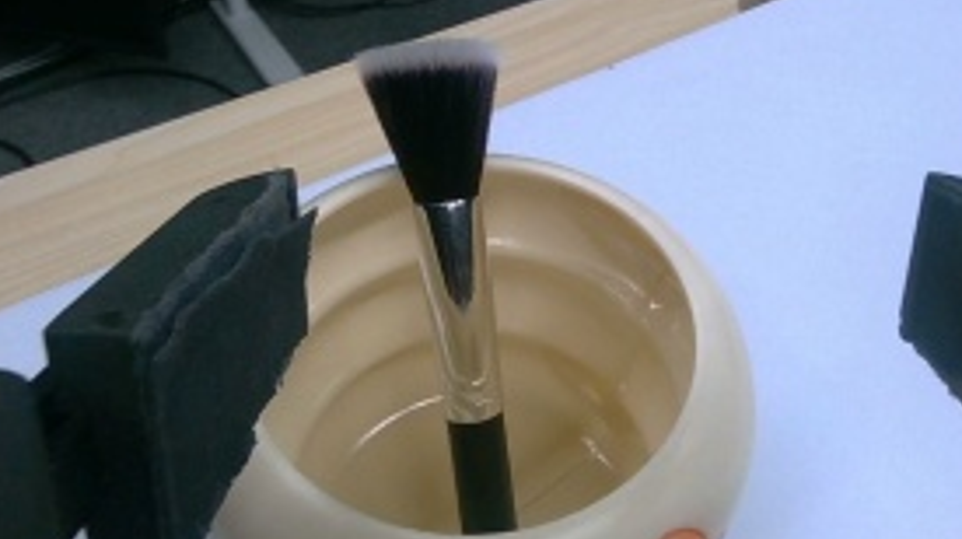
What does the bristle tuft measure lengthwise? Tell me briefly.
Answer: The true length of the bristle tuft, not its pixel size, is 3.2 cm.
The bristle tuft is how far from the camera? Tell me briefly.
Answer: In camera coordinates, the bristle tuft has a depth of 14.8 cm.
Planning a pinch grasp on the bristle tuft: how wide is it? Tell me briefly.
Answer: A grasp on the bristle tuft requires a jaw opening of about 2.1 cm.
